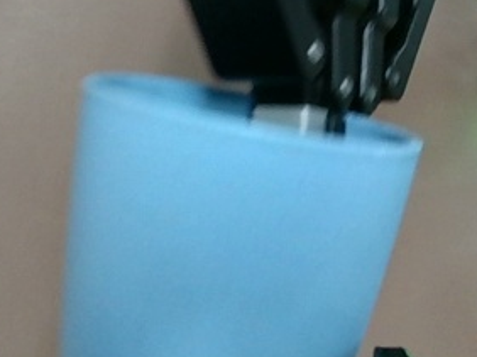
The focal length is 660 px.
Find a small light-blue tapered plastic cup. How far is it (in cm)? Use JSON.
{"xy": [230, 239], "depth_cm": 15.2}
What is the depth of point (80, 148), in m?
0.17
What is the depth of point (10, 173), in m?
0.55
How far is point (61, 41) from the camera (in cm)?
64.4
